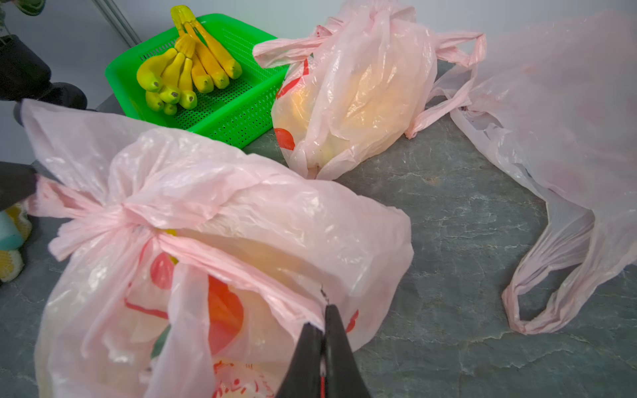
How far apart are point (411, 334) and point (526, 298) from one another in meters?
0.121

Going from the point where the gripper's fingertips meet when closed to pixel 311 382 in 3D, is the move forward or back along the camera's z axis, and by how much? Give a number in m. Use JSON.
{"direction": "back", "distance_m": 0.028}

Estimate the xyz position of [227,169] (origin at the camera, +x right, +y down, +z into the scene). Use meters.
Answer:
(-0.049, -0.012, 0.119)

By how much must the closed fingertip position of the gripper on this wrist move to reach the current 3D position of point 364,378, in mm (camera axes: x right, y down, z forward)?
(41, 111, 114)

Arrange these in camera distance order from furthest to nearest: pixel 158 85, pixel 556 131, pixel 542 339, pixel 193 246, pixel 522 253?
pixel 158 85, pixel 556 131, pixel 522 253, pixel 542 339, pixel 193 246

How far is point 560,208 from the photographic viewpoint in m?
0.249

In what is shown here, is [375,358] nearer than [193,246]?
No

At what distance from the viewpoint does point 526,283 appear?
22.8 cm

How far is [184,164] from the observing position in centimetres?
12.8

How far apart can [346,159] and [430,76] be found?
0.139 metres

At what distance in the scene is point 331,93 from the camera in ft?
0.791

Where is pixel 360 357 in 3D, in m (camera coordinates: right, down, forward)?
(0.040, 0.149, 0.218)

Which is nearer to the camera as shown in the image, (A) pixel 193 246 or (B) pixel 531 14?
(A) pixel 193 246

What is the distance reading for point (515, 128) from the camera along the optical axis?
0.976 ft

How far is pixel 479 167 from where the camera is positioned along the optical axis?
0.309 metres

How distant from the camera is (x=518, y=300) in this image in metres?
0.224

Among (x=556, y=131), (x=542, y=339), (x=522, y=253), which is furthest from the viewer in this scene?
(x=556, y=131)

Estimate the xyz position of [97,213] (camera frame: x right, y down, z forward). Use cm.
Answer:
(-12.0, 1.0, 12.0)

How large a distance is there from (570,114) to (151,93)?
0.659m

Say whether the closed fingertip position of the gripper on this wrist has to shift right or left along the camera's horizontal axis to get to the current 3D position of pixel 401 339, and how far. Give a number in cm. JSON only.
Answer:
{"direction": "right", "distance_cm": 8.0}

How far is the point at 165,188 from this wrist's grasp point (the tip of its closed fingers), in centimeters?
10.0

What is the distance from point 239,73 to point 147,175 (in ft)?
1.342

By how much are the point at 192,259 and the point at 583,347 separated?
0.325 m

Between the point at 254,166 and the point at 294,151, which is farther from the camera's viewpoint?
the point at 294,151

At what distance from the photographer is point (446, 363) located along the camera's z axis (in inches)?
8.15

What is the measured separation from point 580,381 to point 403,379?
145 mm

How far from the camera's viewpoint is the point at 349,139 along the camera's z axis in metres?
0.259
